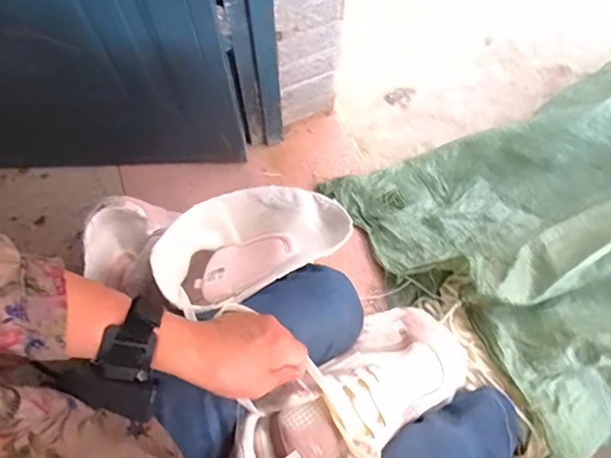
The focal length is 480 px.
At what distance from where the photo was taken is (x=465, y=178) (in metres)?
0.933

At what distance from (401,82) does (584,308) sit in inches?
26.12

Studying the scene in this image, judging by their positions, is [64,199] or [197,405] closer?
[197,405]

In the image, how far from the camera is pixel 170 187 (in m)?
1.029

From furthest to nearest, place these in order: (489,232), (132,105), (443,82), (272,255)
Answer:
(443,82) → (489,232) → (132,105) → (272,255)

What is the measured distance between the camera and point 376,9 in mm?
1257

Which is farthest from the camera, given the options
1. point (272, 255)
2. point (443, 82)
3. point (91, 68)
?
point (443, 82)

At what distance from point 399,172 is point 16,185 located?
81.5cm

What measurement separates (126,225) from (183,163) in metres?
0.387

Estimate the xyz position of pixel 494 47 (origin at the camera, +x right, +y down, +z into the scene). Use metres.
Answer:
(0.504, -0.484, 1.279)

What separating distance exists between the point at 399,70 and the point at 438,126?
7.22 inches

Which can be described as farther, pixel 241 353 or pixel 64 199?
pixel 64 199

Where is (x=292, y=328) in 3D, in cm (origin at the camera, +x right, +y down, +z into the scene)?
(-1.2, 9.6, 45.9)

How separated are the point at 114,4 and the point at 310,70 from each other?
1.325ft

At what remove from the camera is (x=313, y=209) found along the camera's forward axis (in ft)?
1.830

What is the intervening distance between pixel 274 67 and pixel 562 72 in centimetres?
83.9

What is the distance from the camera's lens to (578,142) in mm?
879

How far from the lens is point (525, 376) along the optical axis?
2.495 ft

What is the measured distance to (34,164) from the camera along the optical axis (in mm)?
1009

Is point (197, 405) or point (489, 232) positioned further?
point (489, 232)

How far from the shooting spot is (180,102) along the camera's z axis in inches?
32.79

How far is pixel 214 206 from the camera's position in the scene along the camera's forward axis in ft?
1.877

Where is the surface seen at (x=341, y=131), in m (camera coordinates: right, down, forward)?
(0.082, -0.220, 1.077)
